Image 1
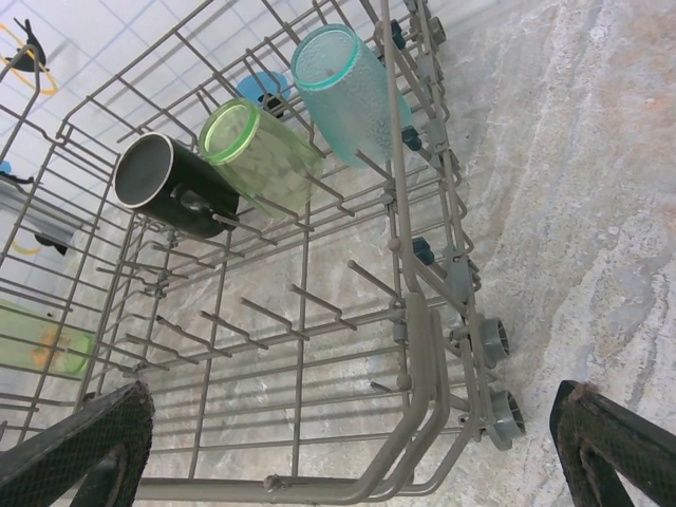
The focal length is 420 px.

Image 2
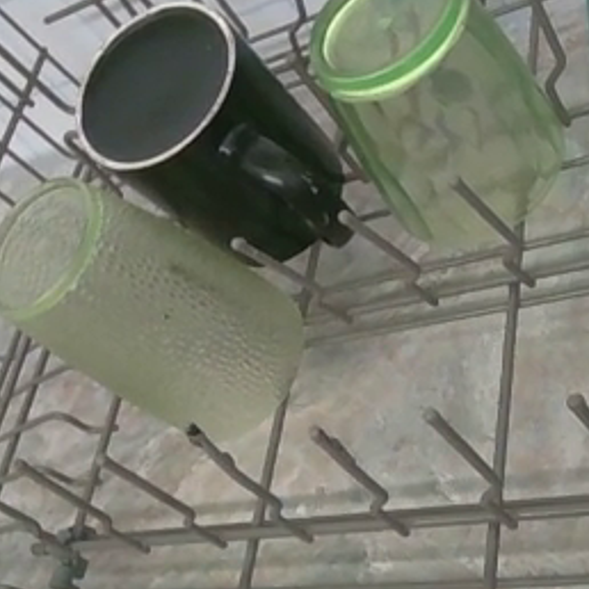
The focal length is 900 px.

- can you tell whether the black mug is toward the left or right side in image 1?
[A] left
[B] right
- A
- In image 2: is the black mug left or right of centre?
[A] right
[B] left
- B
